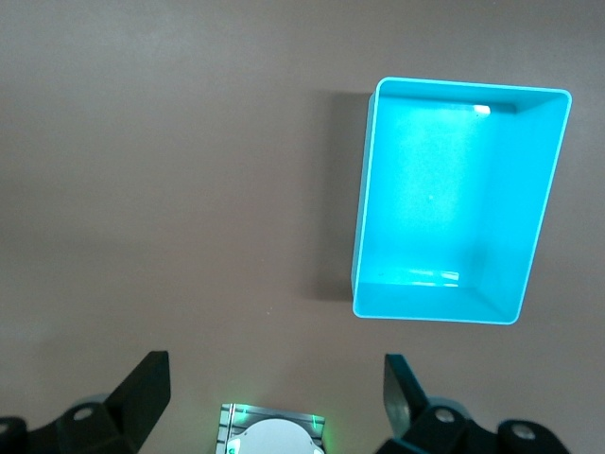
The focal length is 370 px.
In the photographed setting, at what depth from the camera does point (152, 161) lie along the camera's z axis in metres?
0.562

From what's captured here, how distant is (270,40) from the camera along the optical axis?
1.697 feet

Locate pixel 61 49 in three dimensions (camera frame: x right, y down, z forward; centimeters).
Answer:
(-34.8, -25.6, 51.9)

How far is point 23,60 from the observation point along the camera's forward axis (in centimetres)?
52.2

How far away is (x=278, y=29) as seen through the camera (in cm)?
51.4

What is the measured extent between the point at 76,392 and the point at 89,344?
0.111 metres

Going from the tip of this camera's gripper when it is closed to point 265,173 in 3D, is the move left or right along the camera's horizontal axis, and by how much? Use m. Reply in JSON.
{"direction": "left", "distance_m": 0.051}

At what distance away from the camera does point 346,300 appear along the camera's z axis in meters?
0.627

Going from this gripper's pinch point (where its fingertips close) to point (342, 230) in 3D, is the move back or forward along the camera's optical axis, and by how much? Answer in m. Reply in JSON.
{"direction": "forward", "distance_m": 0.429}

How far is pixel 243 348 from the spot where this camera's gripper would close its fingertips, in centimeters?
52.1

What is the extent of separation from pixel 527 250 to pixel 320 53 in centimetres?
39.7

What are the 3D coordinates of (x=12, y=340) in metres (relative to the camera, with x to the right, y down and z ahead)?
(-0.520, 0.198, 0.645)

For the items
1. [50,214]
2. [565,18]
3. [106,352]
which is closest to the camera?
[565,18]

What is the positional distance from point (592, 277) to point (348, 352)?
0.436 meters

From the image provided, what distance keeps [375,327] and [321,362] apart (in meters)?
0.118

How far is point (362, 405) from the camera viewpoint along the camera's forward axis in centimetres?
68.5

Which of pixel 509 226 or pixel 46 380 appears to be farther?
pixel 46 380

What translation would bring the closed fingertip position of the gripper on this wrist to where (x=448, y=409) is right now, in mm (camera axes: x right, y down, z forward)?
(53, -7, -58)

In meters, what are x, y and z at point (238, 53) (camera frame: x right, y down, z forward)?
(-0.095, -0.251, 0.522)

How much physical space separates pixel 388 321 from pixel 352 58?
43.0cm

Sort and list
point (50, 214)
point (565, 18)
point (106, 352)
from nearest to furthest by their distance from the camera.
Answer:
point (565, 18) < point (50, 214) < point (106, 352)

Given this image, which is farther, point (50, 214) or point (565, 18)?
point (50, 214)

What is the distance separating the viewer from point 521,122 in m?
0.527

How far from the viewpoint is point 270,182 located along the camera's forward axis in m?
0.572

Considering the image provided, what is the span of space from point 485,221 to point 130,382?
22.91 inches

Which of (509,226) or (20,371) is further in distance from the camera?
(20,371)

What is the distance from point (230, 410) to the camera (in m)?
0.688
